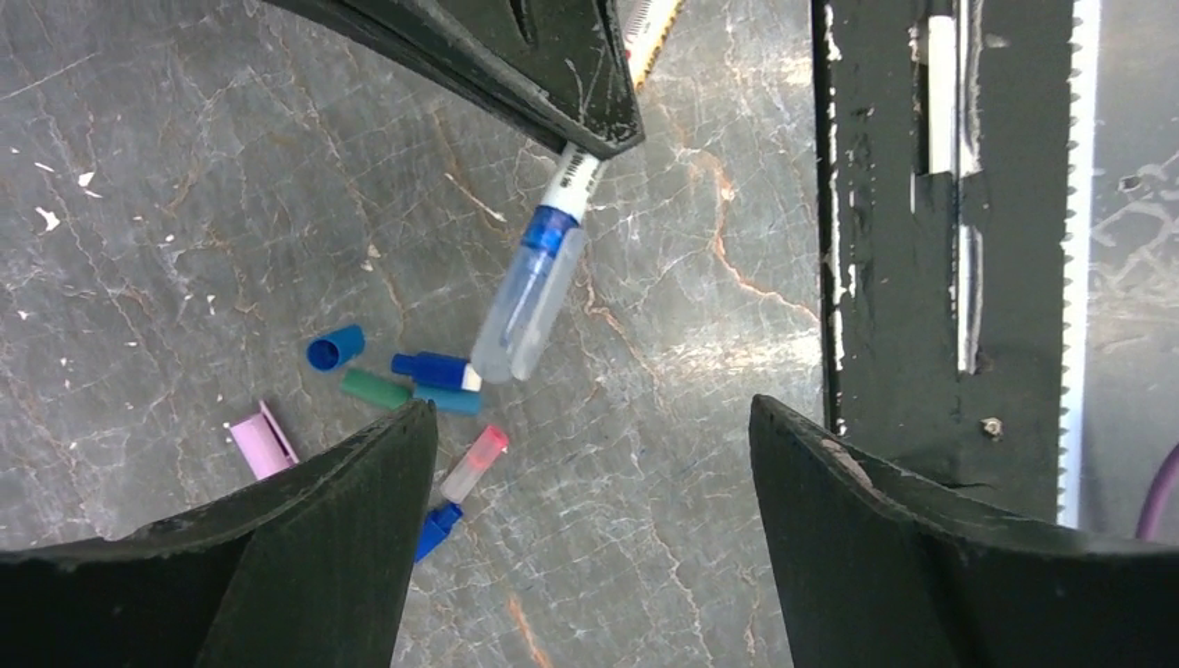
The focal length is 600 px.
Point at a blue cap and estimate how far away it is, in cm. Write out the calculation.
Pixel: (337, 347)
Opposite edges: (307, 360), (363, 338)
Apparent size = √((363 − 307)² + (360 − 338)²) = 60 px
True size ≈ 2.7 cm
Distance = focal length × true size ÷ apparent size = 600 × 2.7 ÷ 60 = 27.0 cm
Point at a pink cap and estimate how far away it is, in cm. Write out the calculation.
Pixel: (488, 444)
Opposite edges: (446, 498), (501, 432)
Apparent size = √((501 − 446)² + (498 − 432)²) = 86 px
True size ≈ 4.3 cm
Distance = focal length × true size ÷ apparent size = 600 × 4.3 ÷ 86 = 30.0 cm
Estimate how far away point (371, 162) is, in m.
0.269
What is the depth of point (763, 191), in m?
0.280
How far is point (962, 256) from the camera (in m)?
0.287
